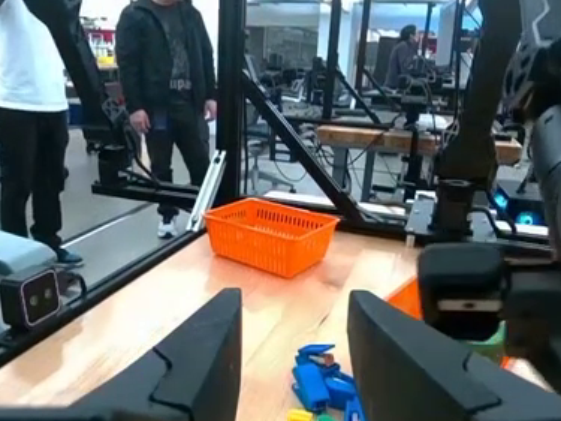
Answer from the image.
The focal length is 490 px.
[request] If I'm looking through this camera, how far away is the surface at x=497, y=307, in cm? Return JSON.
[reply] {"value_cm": 24.4}
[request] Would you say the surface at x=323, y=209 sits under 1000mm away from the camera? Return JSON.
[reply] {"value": true}
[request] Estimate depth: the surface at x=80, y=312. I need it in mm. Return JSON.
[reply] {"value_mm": 487}
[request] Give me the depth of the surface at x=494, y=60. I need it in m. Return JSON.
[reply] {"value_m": 0.576}
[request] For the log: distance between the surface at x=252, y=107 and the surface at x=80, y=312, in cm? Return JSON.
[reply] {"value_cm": 48.9}
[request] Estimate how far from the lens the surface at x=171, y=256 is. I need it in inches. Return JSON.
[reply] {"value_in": 25.4}
